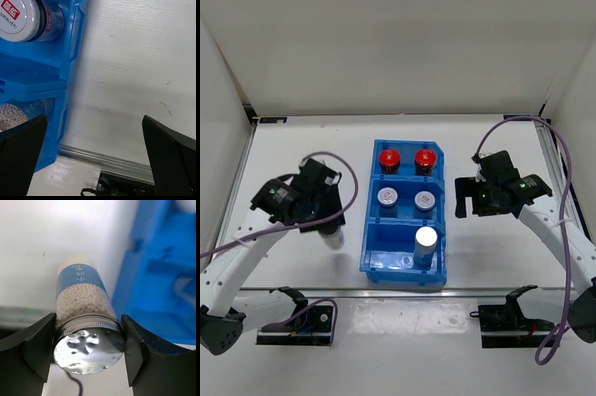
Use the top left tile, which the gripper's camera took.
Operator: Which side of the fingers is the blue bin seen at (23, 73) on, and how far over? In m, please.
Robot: left: 0.104 meters
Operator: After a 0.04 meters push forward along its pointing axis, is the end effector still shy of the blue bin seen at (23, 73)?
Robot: yes
